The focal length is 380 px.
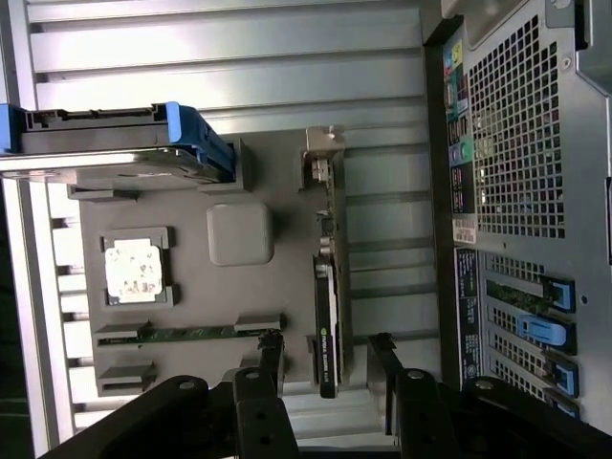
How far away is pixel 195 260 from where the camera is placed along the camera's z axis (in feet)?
1.016

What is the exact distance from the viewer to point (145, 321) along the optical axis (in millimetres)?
309

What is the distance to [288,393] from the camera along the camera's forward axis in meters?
0.326

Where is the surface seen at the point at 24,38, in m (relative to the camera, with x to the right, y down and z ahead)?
(-0.229, -0.160, 0.304)

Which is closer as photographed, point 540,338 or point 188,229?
point 540,338

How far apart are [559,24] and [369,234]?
7.48 inches

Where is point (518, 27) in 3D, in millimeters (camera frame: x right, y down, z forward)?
(114, -110, 198)

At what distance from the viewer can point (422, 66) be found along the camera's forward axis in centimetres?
30.8

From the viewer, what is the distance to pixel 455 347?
0.309m

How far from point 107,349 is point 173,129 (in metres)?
0.212

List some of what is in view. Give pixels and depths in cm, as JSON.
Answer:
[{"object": "gpu", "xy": [326, 277], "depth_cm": 23.8}, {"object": "gray tray", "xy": [278, 183], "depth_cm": 31.0}]

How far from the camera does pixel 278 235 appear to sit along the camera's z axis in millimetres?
312

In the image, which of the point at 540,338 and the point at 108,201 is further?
the point at 108,201

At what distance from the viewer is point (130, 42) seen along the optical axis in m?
0.306

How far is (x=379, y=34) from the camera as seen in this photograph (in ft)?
1.007

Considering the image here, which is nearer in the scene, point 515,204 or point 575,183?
point 575,183

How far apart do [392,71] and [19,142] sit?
26.3 cm

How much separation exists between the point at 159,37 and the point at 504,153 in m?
0.276
